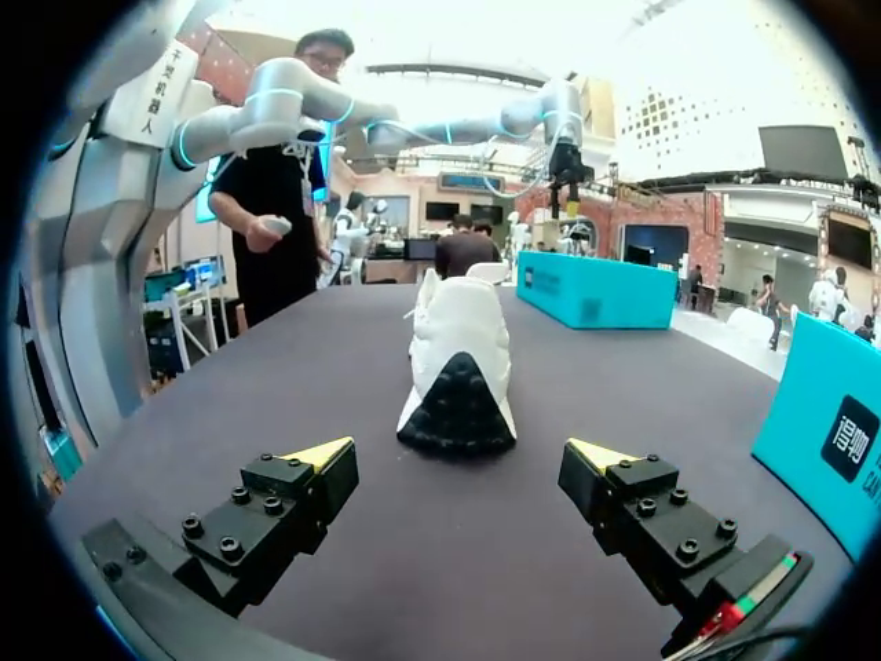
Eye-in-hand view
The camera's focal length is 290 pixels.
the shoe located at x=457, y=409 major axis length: 12.1cm
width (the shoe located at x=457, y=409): 6.8cm
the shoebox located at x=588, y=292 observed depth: 51.8cm
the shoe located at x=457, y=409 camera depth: 18.3cm
